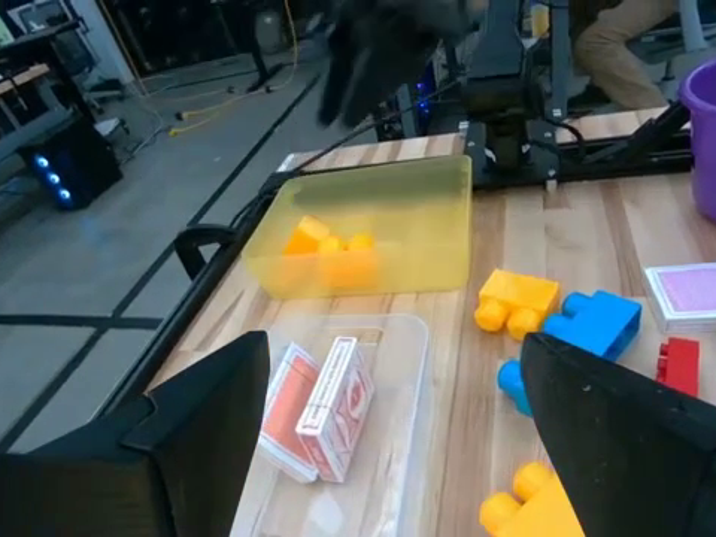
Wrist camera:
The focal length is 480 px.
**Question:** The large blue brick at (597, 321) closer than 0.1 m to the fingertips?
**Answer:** nope

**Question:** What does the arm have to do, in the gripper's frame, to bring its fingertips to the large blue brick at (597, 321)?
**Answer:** right 0.187 m, then down 0.117 m, then forward 0.262 m

